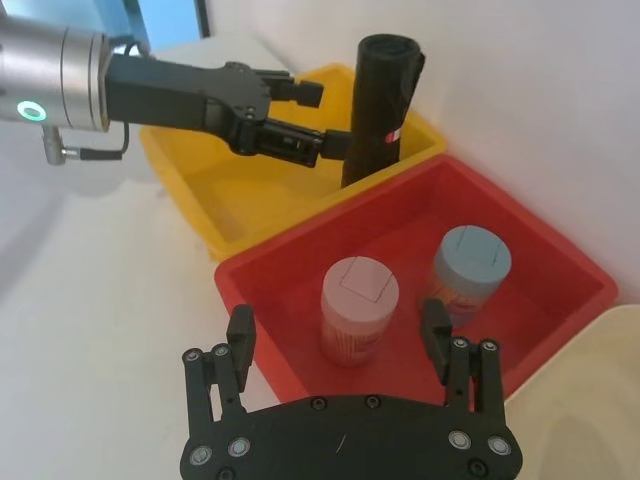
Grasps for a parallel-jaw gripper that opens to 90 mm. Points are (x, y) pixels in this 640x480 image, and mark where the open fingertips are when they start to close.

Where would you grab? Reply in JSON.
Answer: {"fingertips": [[307, 299], [405, 323]]}

